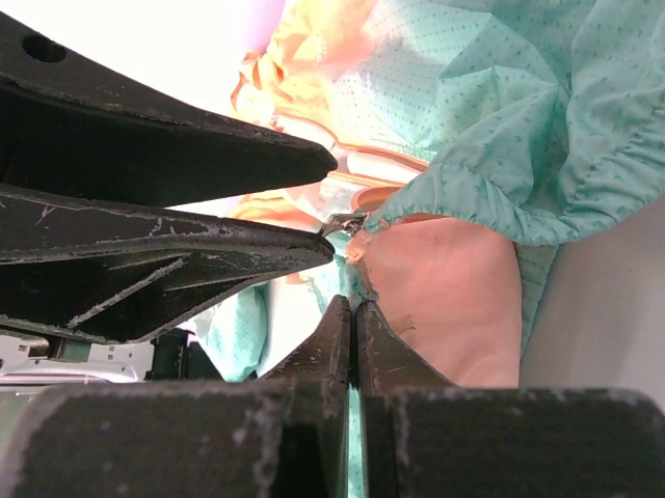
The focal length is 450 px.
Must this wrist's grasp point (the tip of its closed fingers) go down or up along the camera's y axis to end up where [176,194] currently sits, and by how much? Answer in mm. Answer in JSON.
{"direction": "up", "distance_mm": 37}

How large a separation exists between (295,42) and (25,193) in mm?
512

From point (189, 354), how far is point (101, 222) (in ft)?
1.960

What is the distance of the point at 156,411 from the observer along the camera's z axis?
0.109 feet

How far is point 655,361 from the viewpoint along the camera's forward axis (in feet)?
0.477

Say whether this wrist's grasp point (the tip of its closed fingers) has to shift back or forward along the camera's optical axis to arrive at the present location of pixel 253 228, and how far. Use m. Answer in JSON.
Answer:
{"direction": "back", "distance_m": 0.031}

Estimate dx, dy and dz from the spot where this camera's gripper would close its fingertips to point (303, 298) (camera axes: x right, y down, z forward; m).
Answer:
(-0.035, 0.031, 0.296)

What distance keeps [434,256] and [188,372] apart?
57.2 cm

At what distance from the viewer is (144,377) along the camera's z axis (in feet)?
1.942

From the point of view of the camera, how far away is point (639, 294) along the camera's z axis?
15.4cm

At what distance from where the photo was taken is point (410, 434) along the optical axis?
0.031m

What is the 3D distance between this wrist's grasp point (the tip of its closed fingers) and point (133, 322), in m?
0.073

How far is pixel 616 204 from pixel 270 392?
0.381ft

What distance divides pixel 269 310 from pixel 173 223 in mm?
451

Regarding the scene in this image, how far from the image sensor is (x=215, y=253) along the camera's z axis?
0.406ft

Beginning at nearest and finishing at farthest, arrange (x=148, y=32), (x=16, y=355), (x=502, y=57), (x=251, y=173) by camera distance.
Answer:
(x=251, y=173), (x=502, y=57), (x=16, y=355), (x=148, y=32)

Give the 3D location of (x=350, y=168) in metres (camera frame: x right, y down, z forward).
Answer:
(0.015, -0.064, 0.354)

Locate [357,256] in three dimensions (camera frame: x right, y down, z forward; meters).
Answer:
(0.008, 0.002, 0.139)

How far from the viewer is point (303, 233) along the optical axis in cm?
12.4

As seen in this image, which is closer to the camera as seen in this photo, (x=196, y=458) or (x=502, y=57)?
(x=196, y=458)

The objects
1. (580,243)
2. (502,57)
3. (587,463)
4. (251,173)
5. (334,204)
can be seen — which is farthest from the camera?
(334,204)

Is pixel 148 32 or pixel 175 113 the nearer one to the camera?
pixel 175 113

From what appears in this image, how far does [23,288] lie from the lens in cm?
12.5

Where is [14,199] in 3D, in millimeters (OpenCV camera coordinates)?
(-71, -11, 103)

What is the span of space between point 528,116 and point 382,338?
0.097 meters

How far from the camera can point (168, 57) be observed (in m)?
0.799

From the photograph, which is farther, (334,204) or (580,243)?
(334,204)
